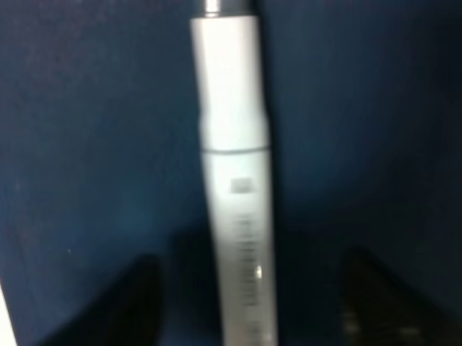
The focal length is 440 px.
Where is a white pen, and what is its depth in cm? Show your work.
Pixel: (234, 135)
Edge pixels: (204, 175), (269, 170)
Size in the image = √((269 - 204)² + (175 - 170)²) = 65 px
Physical size ≈ 1.8 cm
Distance from the camera = focal length × physical size / size in the image = 440 × 1.8 / 65 = 12.2 cm
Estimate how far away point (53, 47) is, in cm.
11.7
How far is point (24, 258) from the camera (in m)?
0.139
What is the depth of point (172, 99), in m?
0.122
